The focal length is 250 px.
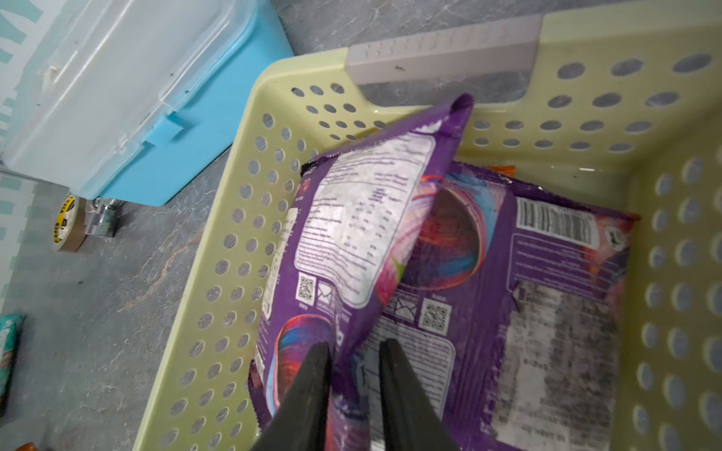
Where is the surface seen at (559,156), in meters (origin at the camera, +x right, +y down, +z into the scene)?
(0.110, -0.031, 0.135)

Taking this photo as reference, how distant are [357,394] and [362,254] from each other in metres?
0.042

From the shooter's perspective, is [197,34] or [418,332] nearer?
[418,332]

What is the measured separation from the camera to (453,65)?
107 mm

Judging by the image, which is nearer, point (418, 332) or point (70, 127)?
point (418, 332)

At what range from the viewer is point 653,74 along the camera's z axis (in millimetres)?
88

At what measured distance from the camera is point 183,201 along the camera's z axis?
31.4cm

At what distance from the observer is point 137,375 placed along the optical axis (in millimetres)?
278

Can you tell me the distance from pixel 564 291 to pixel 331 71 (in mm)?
145

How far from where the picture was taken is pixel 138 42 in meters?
0.189

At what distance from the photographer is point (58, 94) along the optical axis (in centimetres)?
20.2

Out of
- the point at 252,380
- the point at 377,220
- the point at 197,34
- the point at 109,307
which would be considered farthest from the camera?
the point at 109,307

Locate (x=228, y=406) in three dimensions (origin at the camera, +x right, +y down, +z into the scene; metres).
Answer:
(-0.080, 0.110, 0.159)

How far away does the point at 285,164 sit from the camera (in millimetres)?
174

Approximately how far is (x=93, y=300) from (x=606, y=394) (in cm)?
54.5

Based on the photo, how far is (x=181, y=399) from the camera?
136 millimetres
